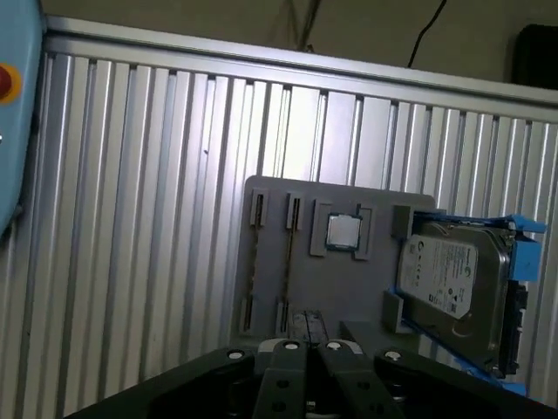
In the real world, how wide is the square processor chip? 1.3 inches, roughly.
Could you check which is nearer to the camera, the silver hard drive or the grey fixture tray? The silver hard drive is in front.
